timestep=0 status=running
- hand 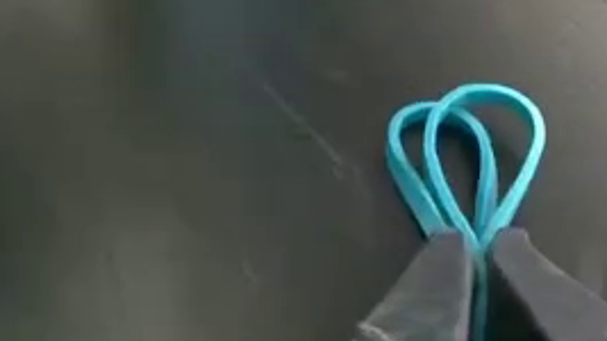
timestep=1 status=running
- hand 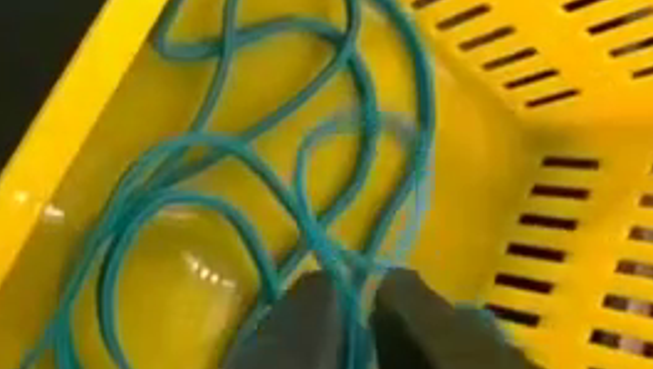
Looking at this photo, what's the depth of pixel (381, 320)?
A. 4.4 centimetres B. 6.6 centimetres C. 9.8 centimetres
C
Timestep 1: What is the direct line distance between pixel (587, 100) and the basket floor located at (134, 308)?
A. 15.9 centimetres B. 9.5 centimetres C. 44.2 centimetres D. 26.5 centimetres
B
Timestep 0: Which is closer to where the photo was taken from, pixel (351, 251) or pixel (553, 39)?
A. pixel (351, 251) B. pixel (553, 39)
A
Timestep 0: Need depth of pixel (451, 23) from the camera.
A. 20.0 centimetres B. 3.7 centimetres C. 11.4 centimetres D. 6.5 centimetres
C
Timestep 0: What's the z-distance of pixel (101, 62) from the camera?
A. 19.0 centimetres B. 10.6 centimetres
B
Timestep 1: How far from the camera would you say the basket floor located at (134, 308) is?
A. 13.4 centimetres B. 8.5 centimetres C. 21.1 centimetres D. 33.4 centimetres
A
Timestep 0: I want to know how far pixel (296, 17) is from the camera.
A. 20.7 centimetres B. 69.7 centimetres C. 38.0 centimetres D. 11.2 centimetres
D
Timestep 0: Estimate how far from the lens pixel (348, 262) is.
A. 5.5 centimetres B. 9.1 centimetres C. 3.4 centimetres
B
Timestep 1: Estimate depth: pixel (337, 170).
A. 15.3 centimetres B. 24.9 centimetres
A
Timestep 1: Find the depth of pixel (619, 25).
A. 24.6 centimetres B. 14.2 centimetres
B
